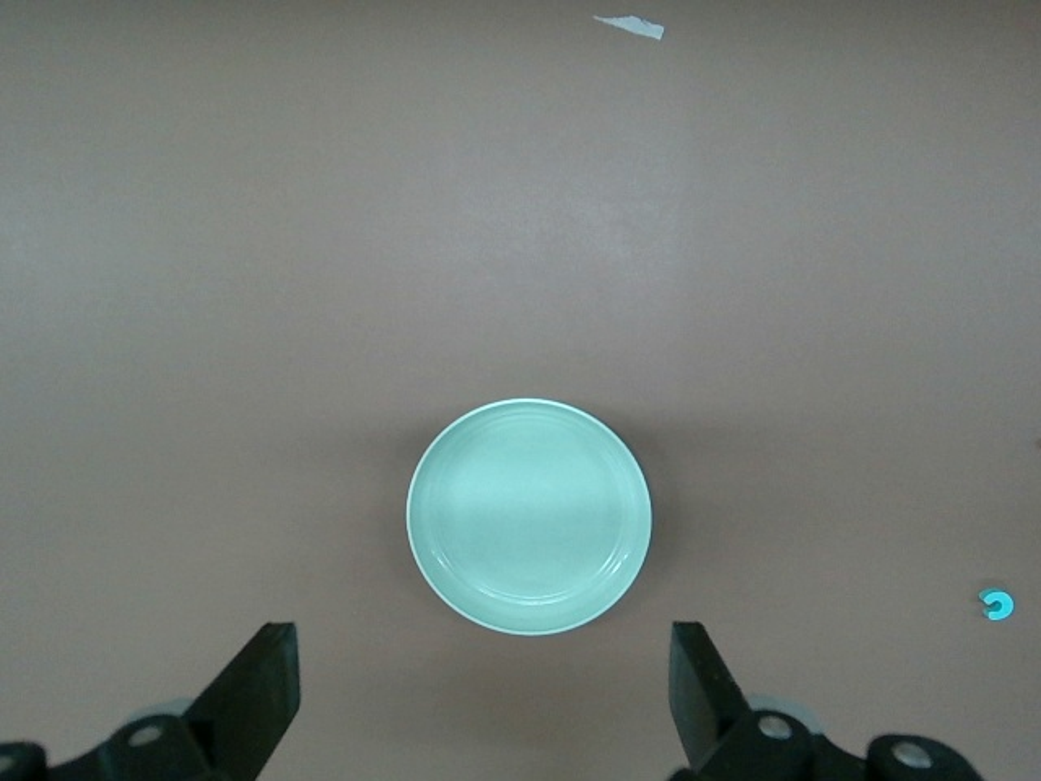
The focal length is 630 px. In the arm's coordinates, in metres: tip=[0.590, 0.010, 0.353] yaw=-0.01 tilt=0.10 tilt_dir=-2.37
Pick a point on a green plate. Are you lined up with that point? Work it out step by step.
Green plate: pixel (529, 500)
Spot straight below the gripper: (542, 409)
Offset right in the image ≈ -0.013 m
Offset up in the image ≈ -0.078 m
Image right, in the arm's axes = (cos(yaw), sin(yaw)) = (cos(-0.01), sin(-0.01)) = (1.000, -0.010)
Image up, in the arm's axes = (-sin(yaw), cos(yaw)) = (0.010, 1.000)
Move = offset right · image right + offset up · image up = -0.013 · (1.000, -0.010) + (-0.078) · (0.010, 1.000) = (-0.014, -0.078) m
Target = tip + move = (0.590, 0.010) + (-0.014, -0.078) = (0.576, -0.068) m
Distance to move = √((-0.014)² + (-0.078)²) = 0.079 m
Lined up (within 0.02 m)? 0.079 ≥ 0.02, so no
